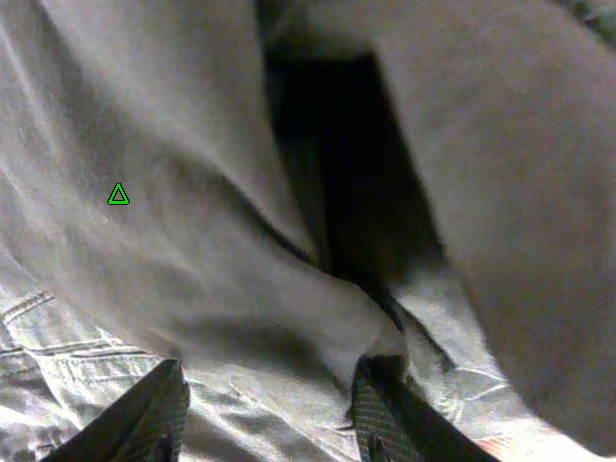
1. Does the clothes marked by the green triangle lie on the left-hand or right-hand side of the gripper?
Left
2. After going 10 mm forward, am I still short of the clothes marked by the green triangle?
Yes
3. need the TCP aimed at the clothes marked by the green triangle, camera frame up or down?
Up
